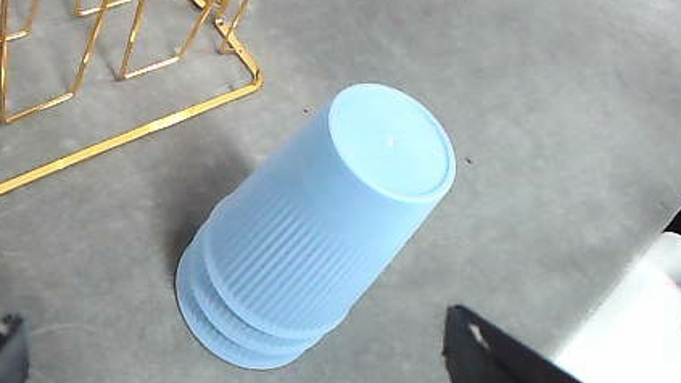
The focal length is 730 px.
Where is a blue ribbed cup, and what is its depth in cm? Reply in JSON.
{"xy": [292, 248], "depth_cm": 30.2}
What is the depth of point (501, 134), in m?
0.558
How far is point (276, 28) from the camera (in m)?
0.531
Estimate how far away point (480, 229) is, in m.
0.491
